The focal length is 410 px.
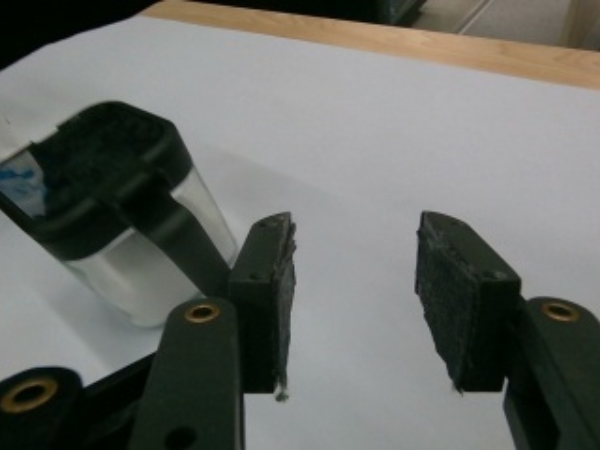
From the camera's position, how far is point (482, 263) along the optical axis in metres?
0.074

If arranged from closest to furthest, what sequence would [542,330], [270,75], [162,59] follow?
1. [542,330]
2. [270,75]
3. [162,59]

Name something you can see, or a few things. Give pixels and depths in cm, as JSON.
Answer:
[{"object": "container", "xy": [104, 216], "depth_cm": 16.2}]

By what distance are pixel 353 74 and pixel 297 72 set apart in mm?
54

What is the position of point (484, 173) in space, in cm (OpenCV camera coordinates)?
(11.1, -3.1, 23.9)

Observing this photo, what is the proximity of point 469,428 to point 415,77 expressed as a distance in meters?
0.261

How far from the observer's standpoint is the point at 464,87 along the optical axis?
0.300 metres

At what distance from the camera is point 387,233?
0.227 meters

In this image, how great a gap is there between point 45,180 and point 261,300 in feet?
0.476

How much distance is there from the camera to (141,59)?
18.13 inches

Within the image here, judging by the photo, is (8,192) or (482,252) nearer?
(482,252)

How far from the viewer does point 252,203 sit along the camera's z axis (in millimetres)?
267

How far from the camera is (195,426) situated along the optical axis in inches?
1.96

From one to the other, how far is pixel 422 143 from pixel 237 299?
226 mm

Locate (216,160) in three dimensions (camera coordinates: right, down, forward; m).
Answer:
(-0.061, -0.048, 0.308)

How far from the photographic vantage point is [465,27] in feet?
5.653

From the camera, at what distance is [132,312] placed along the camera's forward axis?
8.13 inches

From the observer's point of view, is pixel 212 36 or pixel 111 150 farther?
pixel 212 36
